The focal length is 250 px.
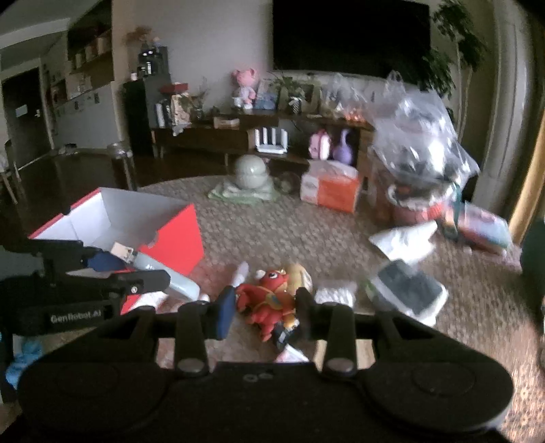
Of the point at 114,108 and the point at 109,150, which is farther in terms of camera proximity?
the point at 114,108

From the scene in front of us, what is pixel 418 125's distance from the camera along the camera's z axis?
0.380m

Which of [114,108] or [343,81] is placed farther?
[114,108]

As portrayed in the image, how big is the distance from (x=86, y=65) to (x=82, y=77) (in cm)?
40.0

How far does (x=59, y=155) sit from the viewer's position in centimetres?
329.1

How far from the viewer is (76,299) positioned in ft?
0.369

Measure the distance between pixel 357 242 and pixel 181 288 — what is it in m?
0.362

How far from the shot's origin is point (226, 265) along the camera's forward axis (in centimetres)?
42.1

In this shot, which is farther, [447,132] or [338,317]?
[447,132]

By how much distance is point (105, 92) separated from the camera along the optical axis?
2.271 m

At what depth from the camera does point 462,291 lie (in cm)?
34.4

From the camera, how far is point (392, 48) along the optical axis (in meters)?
1.219

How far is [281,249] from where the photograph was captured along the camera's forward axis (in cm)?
45.7

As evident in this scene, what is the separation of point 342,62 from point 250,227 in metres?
1.630

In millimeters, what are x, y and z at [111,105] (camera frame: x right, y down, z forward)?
(-1854, -1517, 2335)

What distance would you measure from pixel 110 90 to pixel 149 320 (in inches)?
128.56

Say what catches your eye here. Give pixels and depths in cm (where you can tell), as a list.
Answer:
- red plush toy (268, 300)
- white pouch (405, 238): 42.8 cm

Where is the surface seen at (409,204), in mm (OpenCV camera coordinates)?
(281, -55, 444)
